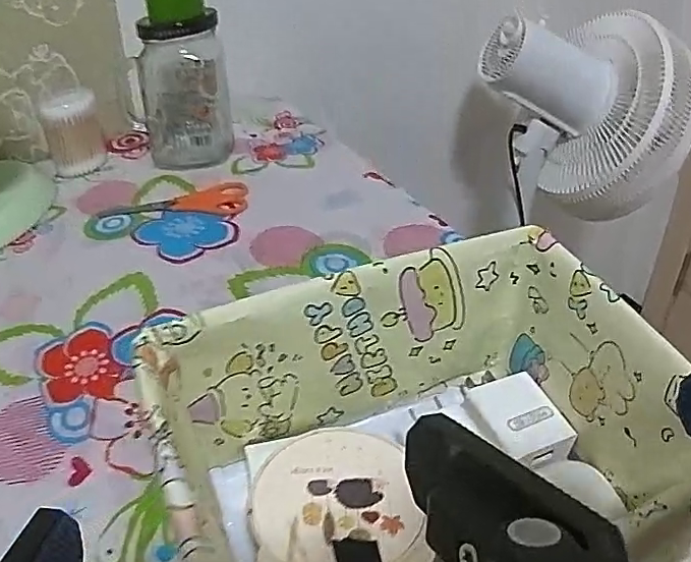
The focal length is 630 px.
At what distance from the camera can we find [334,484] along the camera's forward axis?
245 millimetres

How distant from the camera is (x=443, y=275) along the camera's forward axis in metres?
0.280

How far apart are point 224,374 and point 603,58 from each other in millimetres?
688

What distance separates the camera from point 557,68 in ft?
2.220

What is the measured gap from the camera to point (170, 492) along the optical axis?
0.573 ft

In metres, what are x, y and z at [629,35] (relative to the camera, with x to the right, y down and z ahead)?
(0.363, -0.319, 0.698)

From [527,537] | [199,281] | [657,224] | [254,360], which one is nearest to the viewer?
[527,537]

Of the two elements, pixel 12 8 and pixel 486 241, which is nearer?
pixel 486 241

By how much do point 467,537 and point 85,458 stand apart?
0.899ft

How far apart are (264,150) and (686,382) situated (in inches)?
19.70

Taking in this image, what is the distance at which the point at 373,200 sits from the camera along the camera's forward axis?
20.19 inches

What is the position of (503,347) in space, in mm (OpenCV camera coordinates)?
(83, 34, 322)

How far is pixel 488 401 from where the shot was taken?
29.0cm

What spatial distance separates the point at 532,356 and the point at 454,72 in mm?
619

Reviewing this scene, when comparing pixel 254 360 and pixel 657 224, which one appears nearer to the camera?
pixel 254 360

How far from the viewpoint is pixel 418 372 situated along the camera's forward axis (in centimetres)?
30.2

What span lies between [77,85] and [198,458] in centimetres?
49.9

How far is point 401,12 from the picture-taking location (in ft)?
2.428

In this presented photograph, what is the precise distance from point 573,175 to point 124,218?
533 millimetres

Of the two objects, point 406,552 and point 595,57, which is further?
point 595,57

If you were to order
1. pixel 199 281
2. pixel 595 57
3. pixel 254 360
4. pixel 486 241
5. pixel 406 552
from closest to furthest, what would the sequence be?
1. pixel 406 552
2. pixel 254 360
3. pixel 486 241
4. pixel 199 281
5. pixel 595 57

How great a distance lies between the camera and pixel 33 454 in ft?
0.988

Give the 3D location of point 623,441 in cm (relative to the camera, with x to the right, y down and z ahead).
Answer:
(12.4, 6.8, 25.2)
